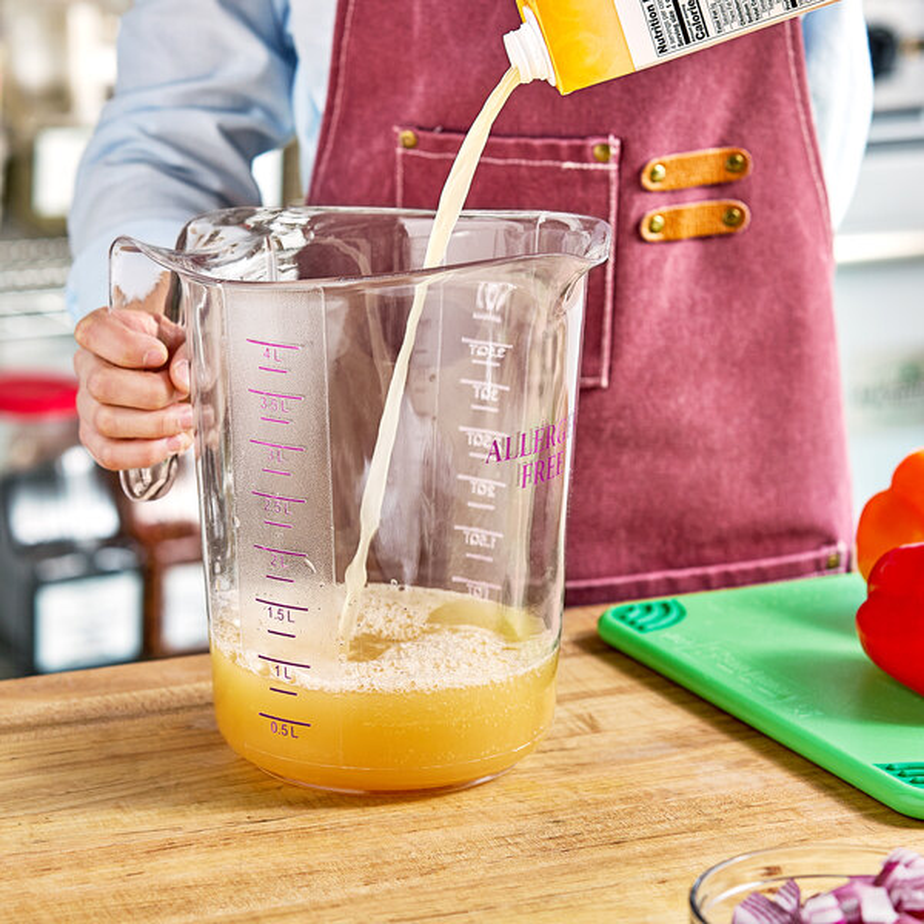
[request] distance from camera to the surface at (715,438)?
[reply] 125cm
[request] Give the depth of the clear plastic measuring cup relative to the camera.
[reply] 93cm
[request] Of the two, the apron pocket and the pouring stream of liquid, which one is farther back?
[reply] the apron pocket
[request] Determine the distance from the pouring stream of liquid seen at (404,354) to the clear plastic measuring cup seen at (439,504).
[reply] 7cm
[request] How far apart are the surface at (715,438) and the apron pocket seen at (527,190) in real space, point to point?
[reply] 18cm
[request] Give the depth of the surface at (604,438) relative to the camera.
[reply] 123cm
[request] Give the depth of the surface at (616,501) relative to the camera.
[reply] 124cm
